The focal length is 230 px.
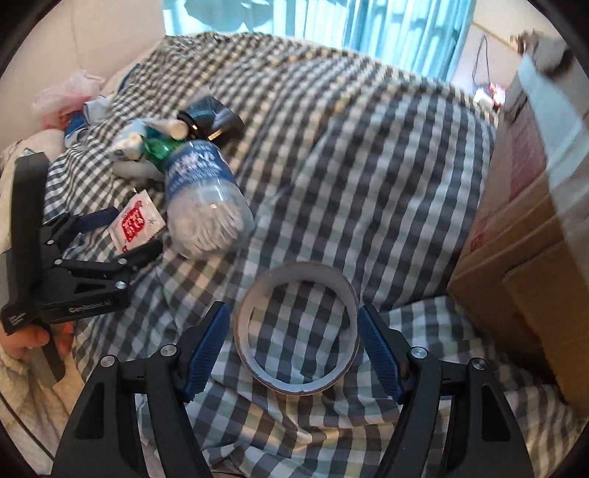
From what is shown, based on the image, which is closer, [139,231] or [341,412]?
[341,412]

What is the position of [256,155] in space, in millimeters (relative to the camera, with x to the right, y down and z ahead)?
(-36, -87, 203)

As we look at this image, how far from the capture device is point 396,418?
0.270 ft

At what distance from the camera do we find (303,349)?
0.145 metres

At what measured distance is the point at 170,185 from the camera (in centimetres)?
15.0

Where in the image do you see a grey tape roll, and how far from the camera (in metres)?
(298, 267), 0.156 metres

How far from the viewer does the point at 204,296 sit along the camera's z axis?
0.531 feet

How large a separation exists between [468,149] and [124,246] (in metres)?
0.343

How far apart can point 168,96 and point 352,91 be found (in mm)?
264

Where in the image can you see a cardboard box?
(523, 221)

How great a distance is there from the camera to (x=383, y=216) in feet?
0.543

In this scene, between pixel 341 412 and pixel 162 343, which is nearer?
pixel 341 412

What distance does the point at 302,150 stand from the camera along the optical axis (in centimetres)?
19.1

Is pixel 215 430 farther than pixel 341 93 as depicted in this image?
No

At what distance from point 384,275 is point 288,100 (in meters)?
0.197

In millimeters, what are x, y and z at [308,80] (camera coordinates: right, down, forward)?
(17, -193, 212)

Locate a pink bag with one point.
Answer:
[63, 92]

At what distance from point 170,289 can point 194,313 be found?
0.085 feet

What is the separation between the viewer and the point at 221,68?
264 mm

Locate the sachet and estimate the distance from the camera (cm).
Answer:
(134, 221), 18.6 cm

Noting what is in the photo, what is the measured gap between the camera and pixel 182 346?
75mm
